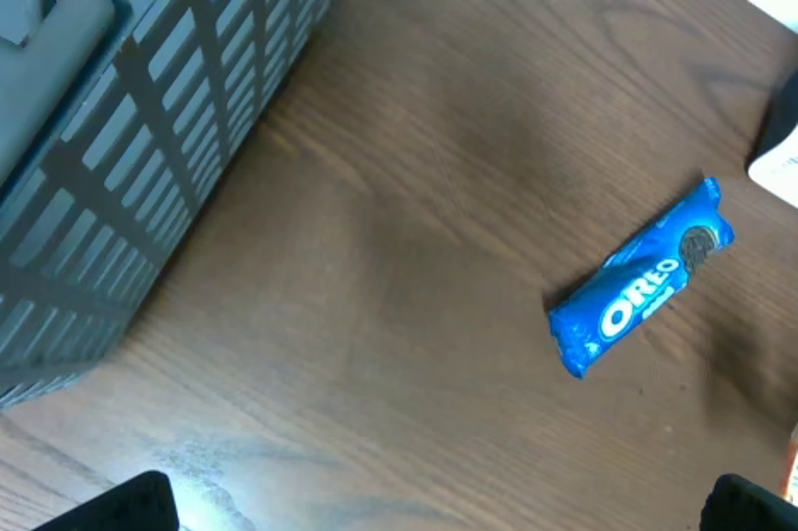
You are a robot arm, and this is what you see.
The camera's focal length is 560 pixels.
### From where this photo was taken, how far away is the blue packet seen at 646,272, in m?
0.412 m.

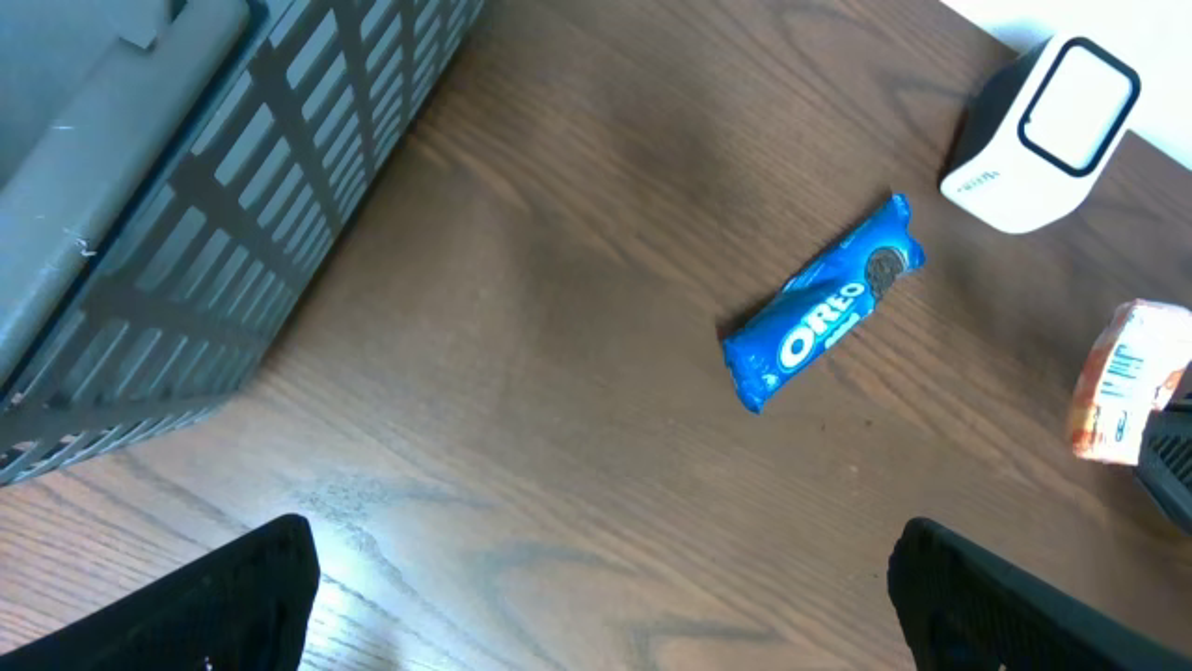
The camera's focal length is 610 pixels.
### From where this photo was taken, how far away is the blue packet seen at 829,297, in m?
0.413 m.

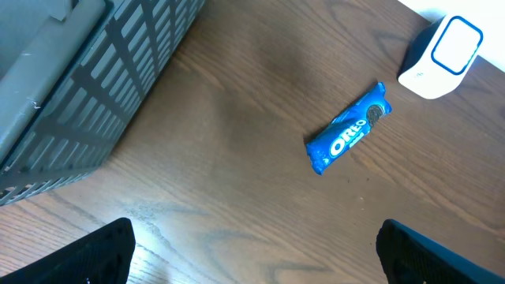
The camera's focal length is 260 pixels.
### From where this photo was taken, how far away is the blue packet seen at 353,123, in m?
0.416 m.

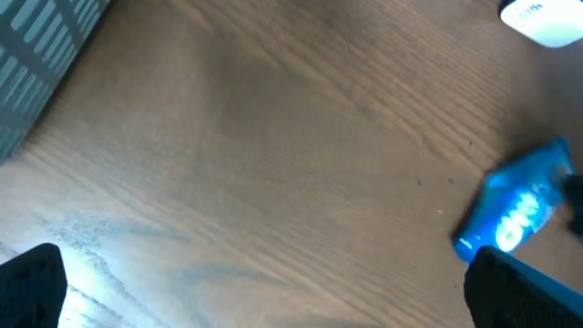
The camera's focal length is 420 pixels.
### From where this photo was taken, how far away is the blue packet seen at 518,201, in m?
0.428 m.

